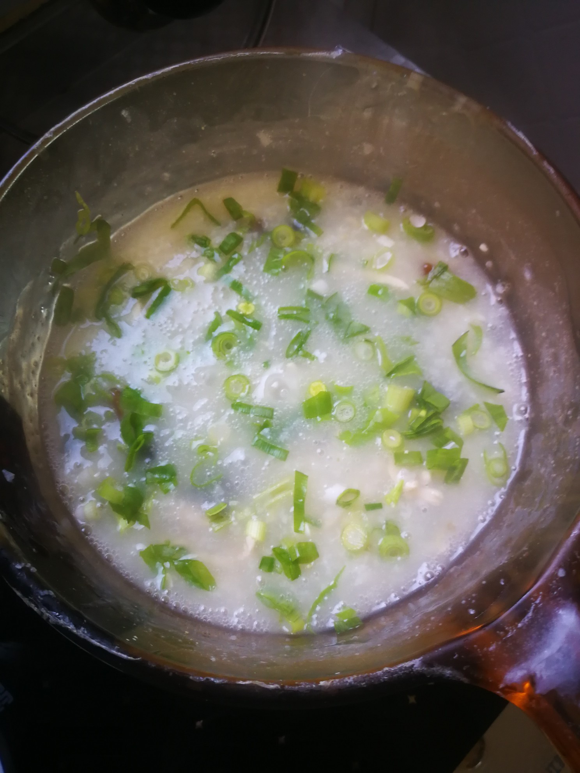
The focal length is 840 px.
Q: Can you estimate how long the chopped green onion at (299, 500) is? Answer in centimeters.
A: 1.9
